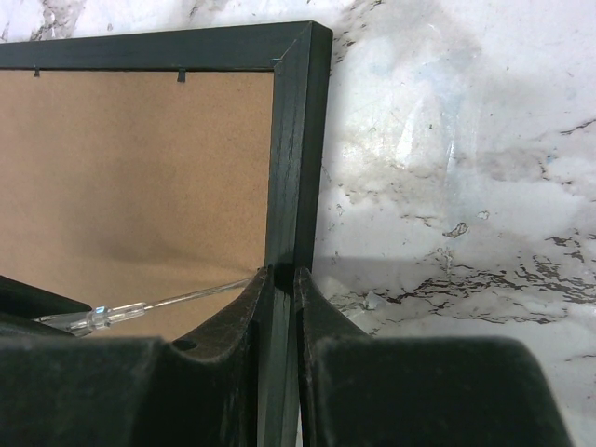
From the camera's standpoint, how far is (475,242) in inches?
4.73

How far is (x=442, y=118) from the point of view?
118 millimetres

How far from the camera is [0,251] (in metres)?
0.325

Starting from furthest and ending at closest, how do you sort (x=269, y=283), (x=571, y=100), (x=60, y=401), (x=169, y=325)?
(x=169, y=325), (x=269, y=283), (x=571, y=100), (x=60, y=401)

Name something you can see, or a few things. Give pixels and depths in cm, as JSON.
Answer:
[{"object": "brown backing board", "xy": [129, 169], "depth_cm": 20.2}]

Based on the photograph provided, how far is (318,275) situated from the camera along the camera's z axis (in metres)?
0.158

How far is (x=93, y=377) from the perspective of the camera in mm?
32

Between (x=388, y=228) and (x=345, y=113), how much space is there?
0.046 meters

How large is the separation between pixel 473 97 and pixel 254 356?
9.9 centimetres

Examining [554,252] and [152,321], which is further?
[152,321]

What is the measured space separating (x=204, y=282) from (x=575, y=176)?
159mm

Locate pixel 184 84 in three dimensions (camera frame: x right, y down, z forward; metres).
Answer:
(-0.053, -0.065, 0.165)

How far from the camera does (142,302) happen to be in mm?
225

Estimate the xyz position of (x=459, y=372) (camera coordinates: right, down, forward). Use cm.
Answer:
(1.4, 1.3, 3.2)

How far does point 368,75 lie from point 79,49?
0.550 ft

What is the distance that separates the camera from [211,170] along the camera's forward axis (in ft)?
0.548

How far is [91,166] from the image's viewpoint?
0.727 ft

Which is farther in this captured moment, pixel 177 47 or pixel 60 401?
pixel 177 47
